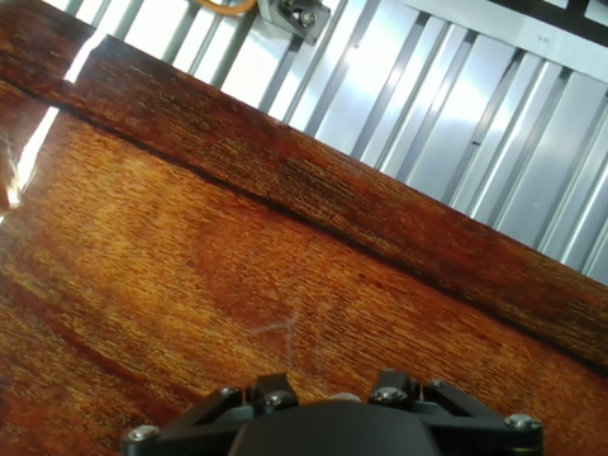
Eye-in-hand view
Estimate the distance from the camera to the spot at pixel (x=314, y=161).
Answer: 442 mm
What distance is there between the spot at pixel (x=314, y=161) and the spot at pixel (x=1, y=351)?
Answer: 274 mm
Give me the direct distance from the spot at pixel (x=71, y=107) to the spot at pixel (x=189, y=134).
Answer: 89 mm
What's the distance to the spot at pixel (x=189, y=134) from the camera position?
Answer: 444 mm
